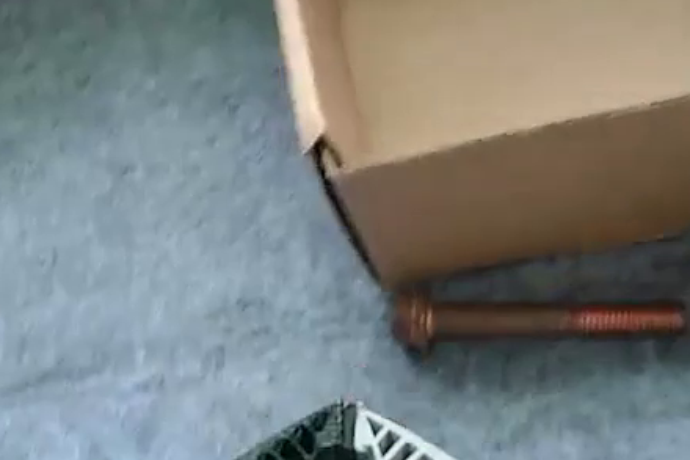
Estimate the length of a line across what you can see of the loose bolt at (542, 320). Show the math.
Actual size ≈ 7.0 cm
Opposite edges: (391, 320), (686, 320)
Size in pixels = 686 − 391 = 295 px
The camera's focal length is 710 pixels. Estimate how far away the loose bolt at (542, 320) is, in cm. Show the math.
Distance = focal length × actual size ÷ size in pixels = 710 × 7.0 ÷ 295 = 16.8 cm
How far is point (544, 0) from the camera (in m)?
0.211
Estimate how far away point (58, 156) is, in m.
0.224
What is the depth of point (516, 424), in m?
0.167
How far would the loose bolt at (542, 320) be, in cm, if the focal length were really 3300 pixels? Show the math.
Distance = focal length × actual size ÷ size in pixels = 3300 × 7.0 ÷ 295 = 78.3 cm
